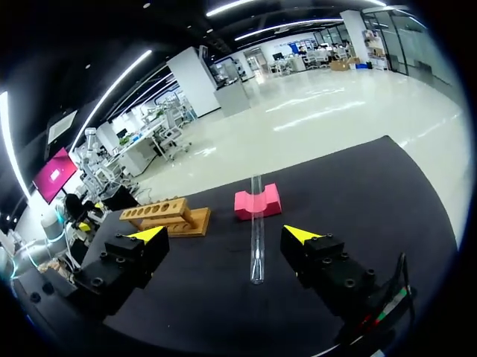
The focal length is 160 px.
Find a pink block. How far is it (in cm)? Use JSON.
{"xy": [265, 202], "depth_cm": 26.7}
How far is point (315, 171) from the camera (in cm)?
30.3
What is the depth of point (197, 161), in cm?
261.4
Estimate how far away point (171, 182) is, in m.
2.416
